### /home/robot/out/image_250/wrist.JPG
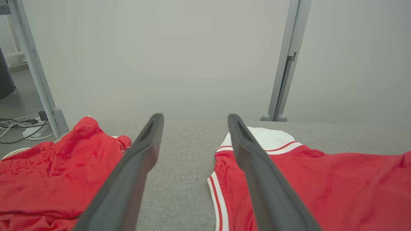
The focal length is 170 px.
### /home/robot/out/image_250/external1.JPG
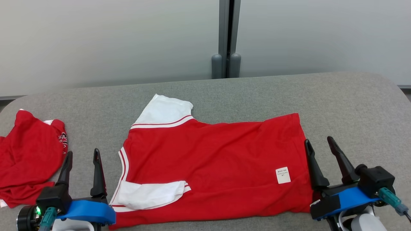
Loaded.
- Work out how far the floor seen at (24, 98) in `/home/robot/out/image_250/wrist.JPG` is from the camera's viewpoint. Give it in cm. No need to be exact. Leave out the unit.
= 149
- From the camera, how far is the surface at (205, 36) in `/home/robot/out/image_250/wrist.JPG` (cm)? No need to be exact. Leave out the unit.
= 61
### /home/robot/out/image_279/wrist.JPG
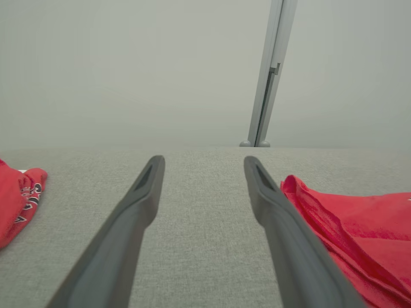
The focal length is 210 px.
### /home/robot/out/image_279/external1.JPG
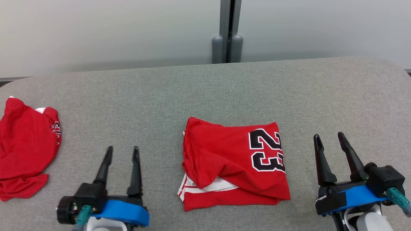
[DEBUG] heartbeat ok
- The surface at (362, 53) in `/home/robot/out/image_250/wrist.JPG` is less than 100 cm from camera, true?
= yes
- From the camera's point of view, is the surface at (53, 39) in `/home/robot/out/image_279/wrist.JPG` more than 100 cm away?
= no
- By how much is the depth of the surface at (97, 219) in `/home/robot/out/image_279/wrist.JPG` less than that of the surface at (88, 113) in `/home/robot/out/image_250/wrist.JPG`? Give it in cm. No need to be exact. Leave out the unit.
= 54
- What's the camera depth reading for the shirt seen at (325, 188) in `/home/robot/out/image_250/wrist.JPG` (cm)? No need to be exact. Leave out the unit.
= 24
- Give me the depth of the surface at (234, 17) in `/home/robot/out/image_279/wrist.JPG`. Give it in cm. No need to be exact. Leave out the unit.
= 55
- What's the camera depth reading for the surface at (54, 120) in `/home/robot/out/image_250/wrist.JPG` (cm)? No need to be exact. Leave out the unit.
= 84
